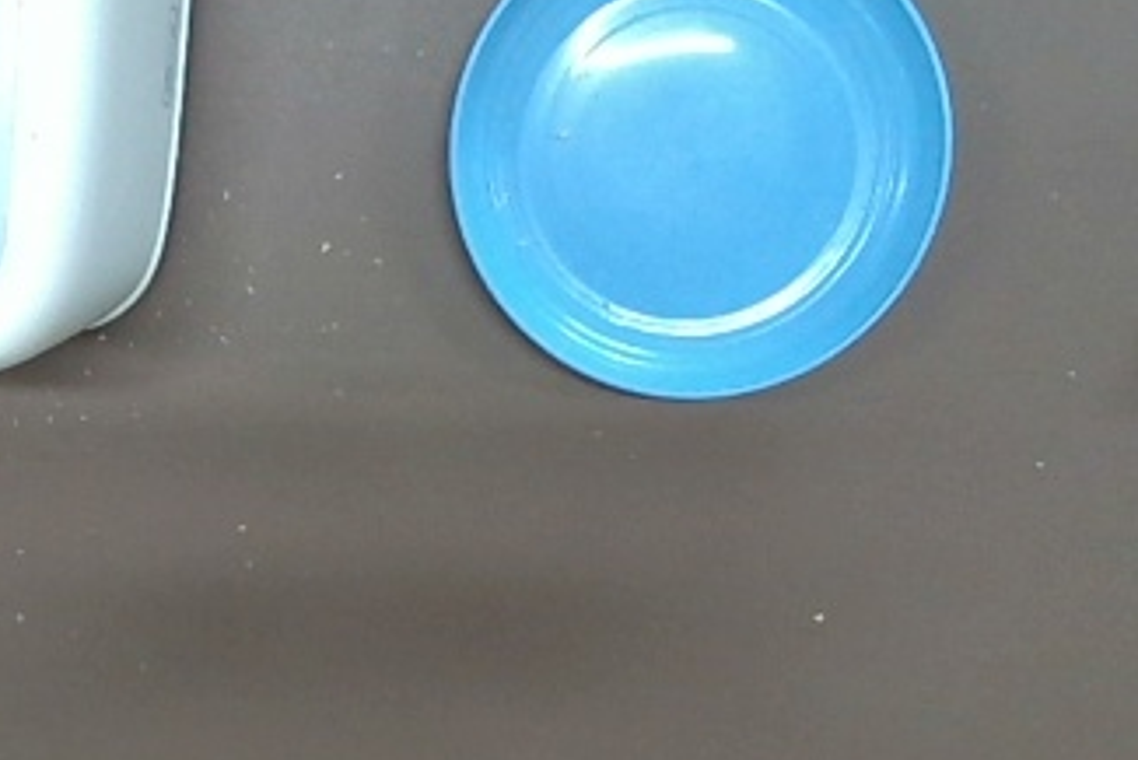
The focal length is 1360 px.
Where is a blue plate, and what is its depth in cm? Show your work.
Pixel: (705, 103)
Edge pixels: (453, 147), (950, 147)
Size in the image = 950 - 453 = 497 px
Actual size ≈ 19.7 cm
Depth = focal length · actual size / size in the image = 1360 · 19.7 / 497 = 53.9 cm
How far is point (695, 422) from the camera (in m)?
0.584
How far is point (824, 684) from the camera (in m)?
0.603
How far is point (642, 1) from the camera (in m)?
0.544
